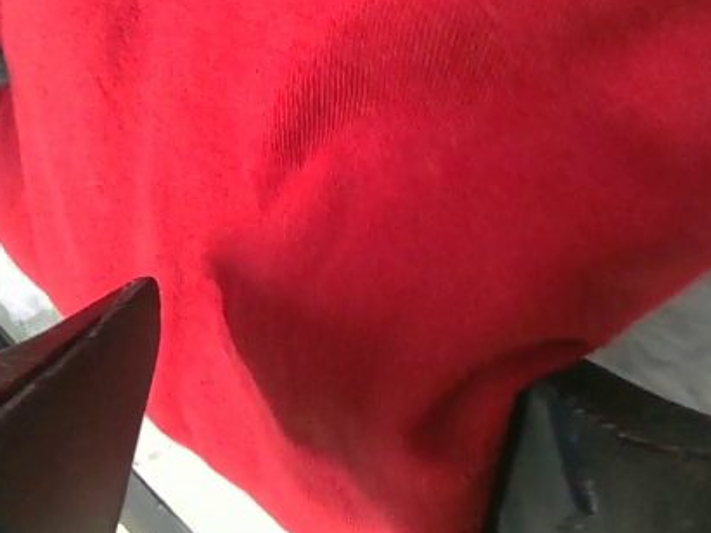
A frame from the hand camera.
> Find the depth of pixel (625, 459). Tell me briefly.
About 6.3 centimeters from the camera.
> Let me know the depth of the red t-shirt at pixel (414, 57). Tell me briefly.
10.4 centimeters or so.
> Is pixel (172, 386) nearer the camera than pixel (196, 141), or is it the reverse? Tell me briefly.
Pixel (196, 141), it seems.
